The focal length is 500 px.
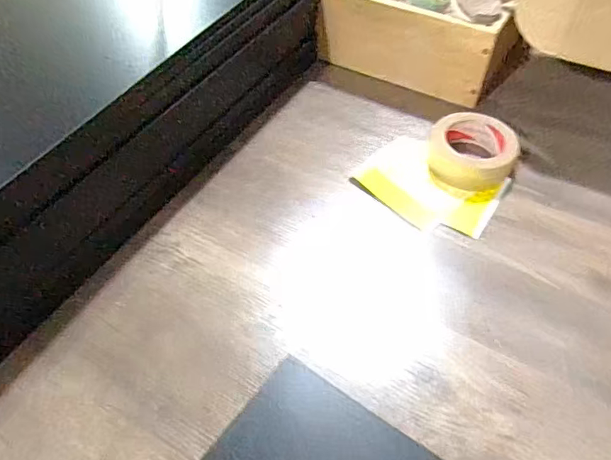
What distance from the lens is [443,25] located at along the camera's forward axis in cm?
69.5

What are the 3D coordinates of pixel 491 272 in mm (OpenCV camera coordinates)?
(211, 48, 567)

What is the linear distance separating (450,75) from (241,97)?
30.7 cm

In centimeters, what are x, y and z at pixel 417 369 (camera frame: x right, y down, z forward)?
(11.0, 13.7, 49.1)

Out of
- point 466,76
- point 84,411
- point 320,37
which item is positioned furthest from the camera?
point 320,37

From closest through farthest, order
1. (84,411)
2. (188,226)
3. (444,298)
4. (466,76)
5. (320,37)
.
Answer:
(84,411), (444,298), (188,226), (466,76), (320,37)

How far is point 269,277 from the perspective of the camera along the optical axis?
56.6cm

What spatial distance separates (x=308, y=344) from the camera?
511 millimetres

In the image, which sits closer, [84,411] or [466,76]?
[84,411]

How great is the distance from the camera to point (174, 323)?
52.7cm

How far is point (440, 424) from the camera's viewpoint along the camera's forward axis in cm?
45.5

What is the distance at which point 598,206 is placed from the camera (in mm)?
632

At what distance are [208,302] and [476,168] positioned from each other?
0.377m

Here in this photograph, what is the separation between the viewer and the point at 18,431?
0.461 meters

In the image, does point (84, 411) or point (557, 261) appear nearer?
point (84, 411)

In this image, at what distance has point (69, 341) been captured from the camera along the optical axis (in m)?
0.522

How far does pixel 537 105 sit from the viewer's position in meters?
0.779

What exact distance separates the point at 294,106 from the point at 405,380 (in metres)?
0.460

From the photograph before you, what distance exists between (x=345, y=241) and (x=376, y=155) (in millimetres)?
146

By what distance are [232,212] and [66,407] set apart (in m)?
0.278

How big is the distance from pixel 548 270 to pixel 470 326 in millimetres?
126

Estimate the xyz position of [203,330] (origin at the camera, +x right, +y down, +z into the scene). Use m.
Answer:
(-0.106, 0.104, 0.520)

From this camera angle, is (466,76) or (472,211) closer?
(472,211)
